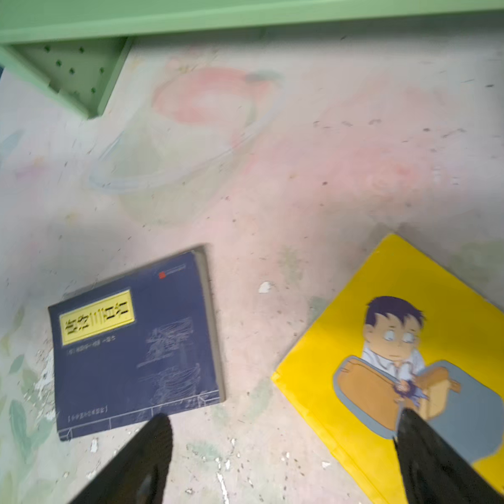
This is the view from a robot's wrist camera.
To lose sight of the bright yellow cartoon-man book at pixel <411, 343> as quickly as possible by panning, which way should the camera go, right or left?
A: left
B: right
A
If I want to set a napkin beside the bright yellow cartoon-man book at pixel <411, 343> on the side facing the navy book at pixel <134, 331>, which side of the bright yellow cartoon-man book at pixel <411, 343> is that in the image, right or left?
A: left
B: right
A
